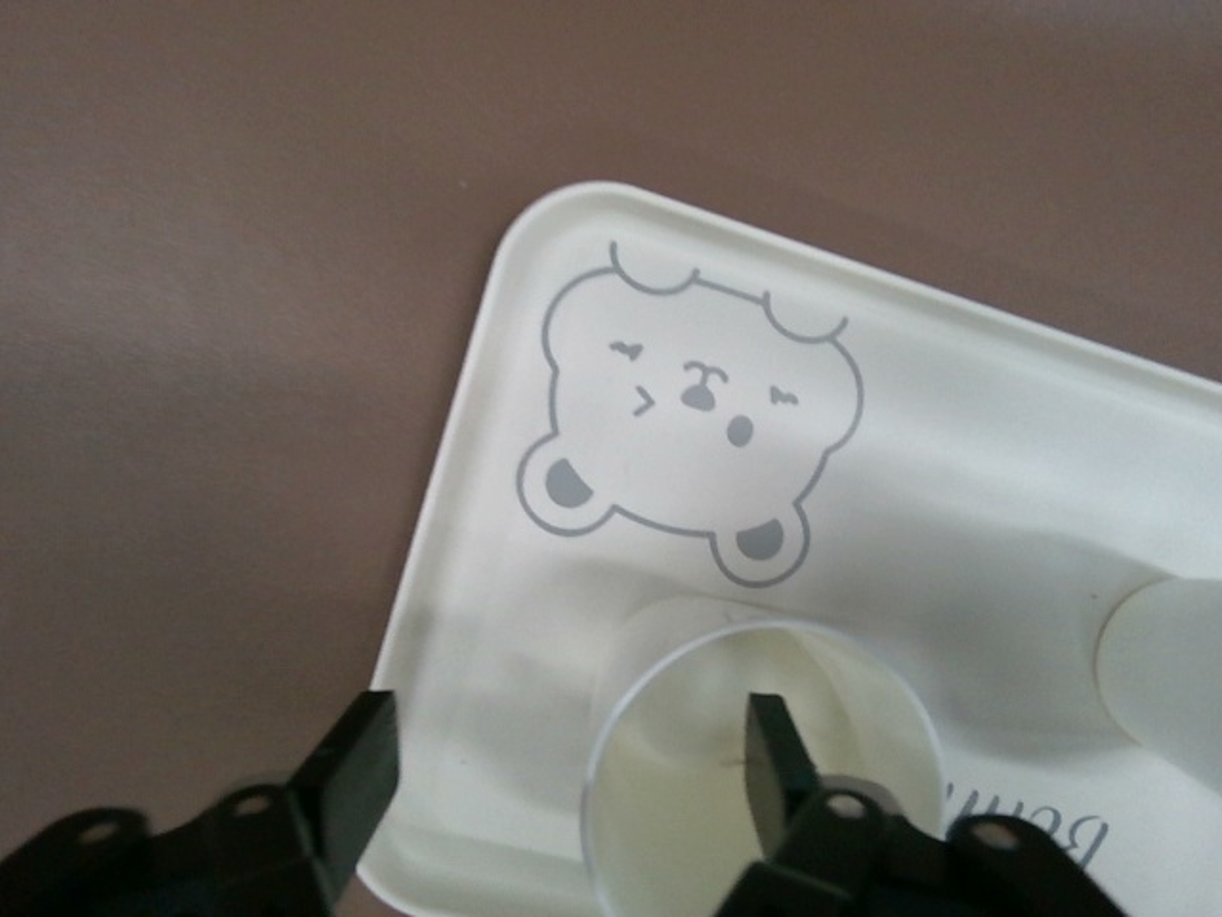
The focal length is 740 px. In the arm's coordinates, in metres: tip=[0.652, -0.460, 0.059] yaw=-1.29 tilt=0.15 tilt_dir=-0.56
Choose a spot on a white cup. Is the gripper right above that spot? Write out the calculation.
White cup: pixel (1159, 644)
Where the gripper would land: (561, 675)
Offset right in the image ≈ 0.183 m
Offset up in the image ≈ 0.006 m
Image right, in the arm's axes = (cos(yaw), sin(yaw)) = (cos(-1.29), sin(-1.29)) = (0.277, -0.961)
Image up, in the arm's axes = (-sin(yaw), cos(yaw)) = (0.961, 0.277)
Move = offset right · image right + offset up · image up = 0.183 · (0.277, -0.961) + 0.006 · (0.961, 0.277) = (0.056, -0.174) m
New position = tip + move = (0.652, -0.460) + (0.056, -0.174) = (0.708, -0.634) m
Distance to move = √(0.056² + (-0.174)²) = 0.183 m
Lined up (within 0.02 m)? 0.183 ≥ 0.02, so no
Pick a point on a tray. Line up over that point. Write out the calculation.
Tray: pixel (707, 405)
Where the gripper would land: (561, 675)
Offset right in the image ≈ 0.046 m
Offset up in the image ≈ 0.081 m
Image right, in the arm's axes = (cos(yaw), sin(yaw)) = (cos(-1.29), sin(-1.29)) = (0.277, -0.961)
Image up, in the arm's axes = (-sin(yaw), cos(yaw)) = (0.961, 0.277)
Move = offset right · image right + offset up · image up = 0.046 · (0.277, -0.961) + 0.081 · (0.961, 0.277) = (0.091, -0.022) m
New position = tip + move = (0.652, -0.460) + (0.091, -0.022) = (0.743, -0.482) m
Distance to move = √(0.091² + (-0.022)²) = 0.094 m
Lined up before the move (within 0.02 m)? 0.094 ≥ 0.02, so no
